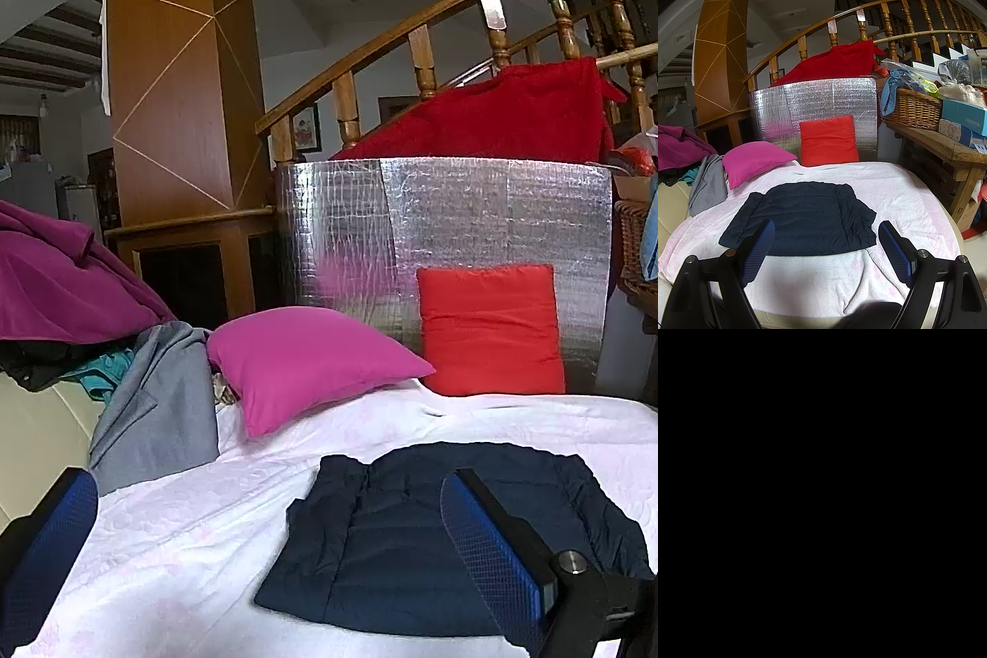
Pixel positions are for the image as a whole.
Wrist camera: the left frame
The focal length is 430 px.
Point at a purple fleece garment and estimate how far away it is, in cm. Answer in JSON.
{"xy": [1, 270], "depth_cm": 62.9}
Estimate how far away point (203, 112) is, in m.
0.992
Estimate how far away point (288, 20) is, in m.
3.017
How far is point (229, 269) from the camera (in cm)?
112.4
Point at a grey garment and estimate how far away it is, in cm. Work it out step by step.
Location: (158, 410)
Endpoints: (102, 412), (215, 402)
Apparent size = sqrt((215 - 102)^2 + (412 - 402)^2) = 113 px
Physical size: about 23.0 cm
Depth = focal length * physical size / apparent size = 430 * 23.0 / 113 = 87.5 cm
